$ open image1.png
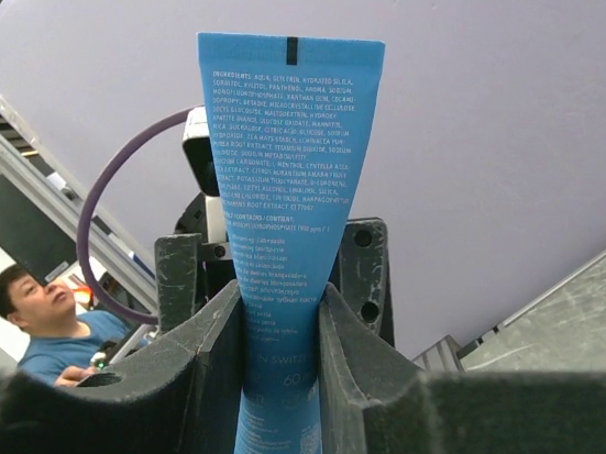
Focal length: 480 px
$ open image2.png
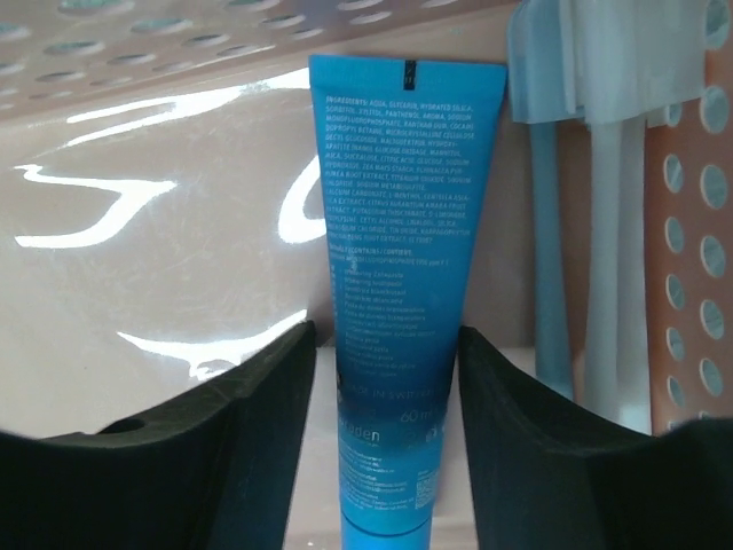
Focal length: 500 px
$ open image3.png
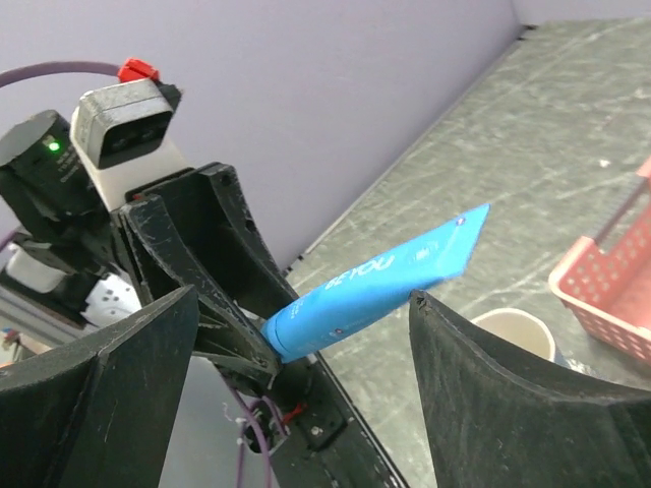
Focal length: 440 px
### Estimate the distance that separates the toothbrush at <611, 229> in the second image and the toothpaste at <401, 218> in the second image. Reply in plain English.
Estimated: 47 mm.

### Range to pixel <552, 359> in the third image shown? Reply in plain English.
Looks like 329 mm.

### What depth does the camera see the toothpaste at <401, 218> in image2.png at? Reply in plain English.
117 mm or so.

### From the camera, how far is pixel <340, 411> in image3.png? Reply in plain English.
About 551 mm from the camera.

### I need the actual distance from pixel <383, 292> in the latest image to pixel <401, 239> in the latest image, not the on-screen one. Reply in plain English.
517 mm or so.

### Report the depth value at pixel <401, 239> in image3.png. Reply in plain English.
The camera is 689 mm from pixel <401, 239> in image3.png.

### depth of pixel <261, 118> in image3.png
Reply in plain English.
Approximately 749 mm.

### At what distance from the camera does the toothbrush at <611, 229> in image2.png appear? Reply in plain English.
About 105 mm from the camera.

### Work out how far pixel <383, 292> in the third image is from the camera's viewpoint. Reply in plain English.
Pixel <383, 292> in the third image sits about 181 mm away.

